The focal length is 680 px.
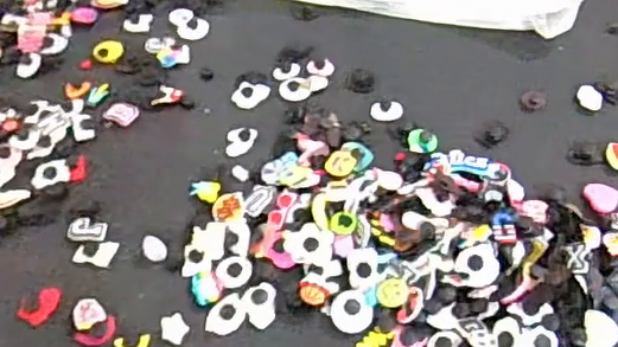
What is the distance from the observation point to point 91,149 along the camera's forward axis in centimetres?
60.1

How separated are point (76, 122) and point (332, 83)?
8.65 inches

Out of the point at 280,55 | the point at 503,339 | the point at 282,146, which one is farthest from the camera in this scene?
the point at 280,55

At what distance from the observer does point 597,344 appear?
0.438 metres

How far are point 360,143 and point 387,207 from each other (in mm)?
81

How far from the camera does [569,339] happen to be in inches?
17.27

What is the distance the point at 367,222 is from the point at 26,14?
16.70 inches

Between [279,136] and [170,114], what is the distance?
10.1cm

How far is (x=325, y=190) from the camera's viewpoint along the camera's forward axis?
52.8cm

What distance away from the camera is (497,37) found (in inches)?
25.99

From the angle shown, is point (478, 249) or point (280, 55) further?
point (280, 55)

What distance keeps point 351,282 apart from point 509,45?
1.018 ft

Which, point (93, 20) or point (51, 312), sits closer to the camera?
point (51, 312)

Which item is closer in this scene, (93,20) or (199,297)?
(199,297)

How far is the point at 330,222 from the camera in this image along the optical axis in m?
0.507

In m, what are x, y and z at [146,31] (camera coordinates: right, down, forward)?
(-0.156, -0.140, 0.694)

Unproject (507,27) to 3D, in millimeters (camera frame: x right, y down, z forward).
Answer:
(198, -146, 652)

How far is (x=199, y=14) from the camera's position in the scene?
0.699m

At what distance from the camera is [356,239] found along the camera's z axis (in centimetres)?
49.8

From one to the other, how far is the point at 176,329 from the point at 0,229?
170 mm

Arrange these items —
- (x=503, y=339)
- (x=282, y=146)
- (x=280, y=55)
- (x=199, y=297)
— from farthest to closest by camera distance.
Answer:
(x=280, y=55) > (x=282, y=146) > (x=199, y=297) > (x=503, y=339)

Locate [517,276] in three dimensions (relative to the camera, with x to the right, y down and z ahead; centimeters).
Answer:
(14.5, 7.2, 45.7)

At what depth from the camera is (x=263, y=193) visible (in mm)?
536
